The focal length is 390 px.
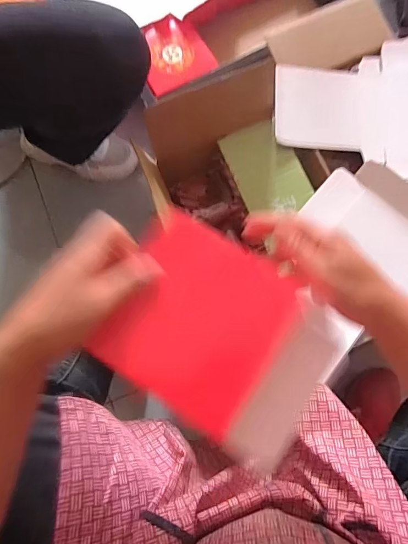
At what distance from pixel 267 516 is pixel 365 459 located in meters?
0.135

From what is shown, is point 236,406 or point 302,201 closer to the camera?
point 236,406

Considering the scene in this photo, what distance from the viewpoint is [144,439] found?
492 mm

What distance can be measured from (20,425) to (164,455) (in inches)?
10.11

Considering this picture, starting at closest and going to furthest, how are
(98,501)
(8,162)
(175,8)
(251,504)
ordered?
(98,501)
(251,504)
(175,8)
(8,162)

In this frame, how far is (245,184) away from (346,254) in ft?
1.080

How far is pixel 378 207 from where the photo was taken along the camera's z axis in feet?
1.972

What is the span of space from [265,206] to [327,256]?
31.1cm

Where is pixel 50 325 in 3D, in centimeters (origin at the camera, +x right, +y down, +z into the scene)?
(-10.0, 3.5, 25.4)

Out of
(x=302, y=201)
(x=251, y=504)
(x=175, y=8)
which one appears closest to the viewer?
(x=251, y=504)

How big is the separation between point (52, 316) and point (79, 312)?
18 mm

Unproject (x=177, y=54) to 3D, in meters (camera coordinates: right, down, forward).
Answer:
(-0.048, -0.398, 0.708)

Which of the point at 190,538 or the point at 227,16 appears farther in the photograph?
the point at 227,16

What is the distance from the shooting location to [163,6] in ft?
2.387

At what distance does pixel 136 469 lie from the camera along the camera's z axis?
41.1cm

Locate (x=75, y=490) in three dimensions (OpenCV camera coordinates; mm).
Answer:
(-115, 195, 347)

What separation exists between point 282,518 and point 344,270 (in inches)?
10.09

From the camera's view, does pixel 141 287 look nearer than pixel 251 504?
Yes

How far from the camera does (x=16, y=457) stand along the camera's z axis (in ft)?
0.916

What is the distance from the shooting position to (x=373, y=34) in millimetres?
665

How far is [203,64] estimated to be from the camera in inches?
27.65

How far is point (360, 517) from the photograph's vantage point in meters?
0.391

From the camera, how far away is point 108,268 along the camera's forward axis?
289mm
